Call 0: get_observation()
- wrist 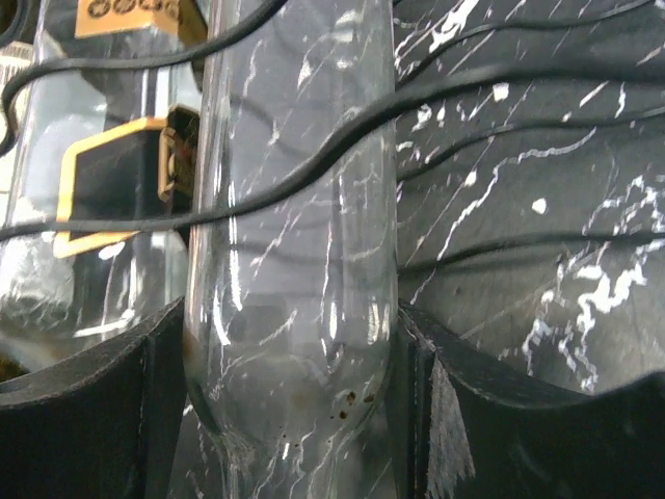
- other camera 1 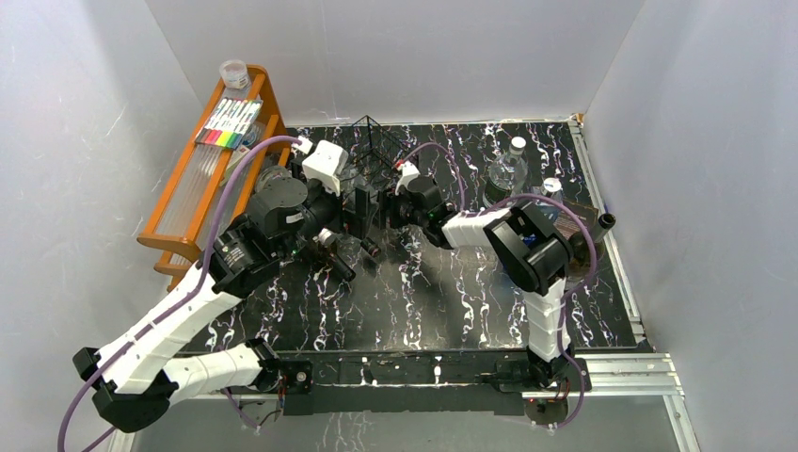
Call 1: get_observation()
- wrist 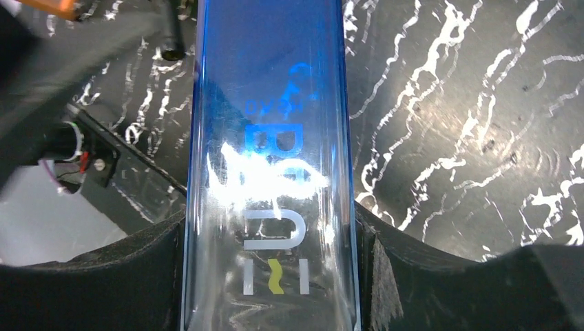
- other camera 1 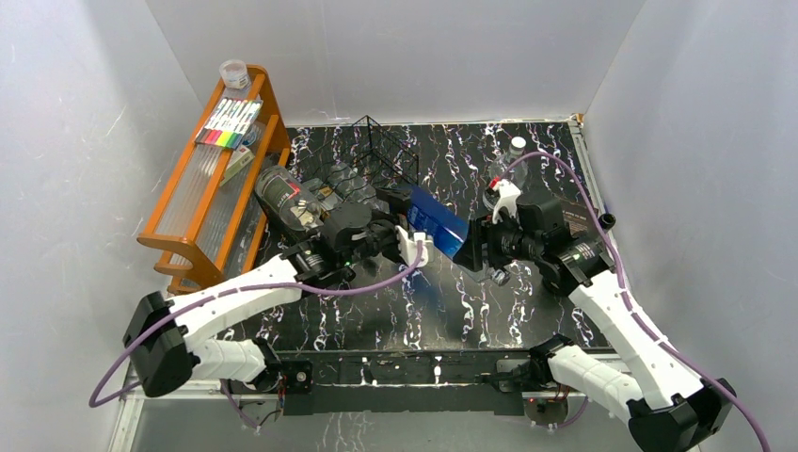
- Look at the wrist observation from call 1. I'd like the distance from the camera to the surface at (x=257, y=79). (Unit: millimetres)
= 113
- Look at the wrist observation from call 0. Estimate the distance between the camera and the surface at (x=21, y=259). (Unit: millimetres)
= 144
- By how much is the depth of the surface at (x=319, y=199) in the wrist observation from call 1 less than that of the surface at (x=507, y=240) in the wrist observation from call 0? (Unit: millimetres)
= 62
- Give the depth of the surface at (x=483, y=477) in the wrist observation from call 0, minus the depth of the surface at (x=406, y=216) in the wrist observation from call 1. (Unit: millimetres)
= -237
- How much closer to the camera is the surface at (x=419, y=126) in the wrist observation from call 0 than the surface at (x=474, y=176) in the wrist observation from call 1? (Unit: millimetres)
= 90
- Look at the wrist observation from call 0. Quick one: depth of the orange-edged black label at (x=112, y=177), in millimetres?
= 150
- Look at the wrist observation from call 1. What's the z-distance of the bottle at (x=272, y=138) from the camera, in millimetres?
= 108
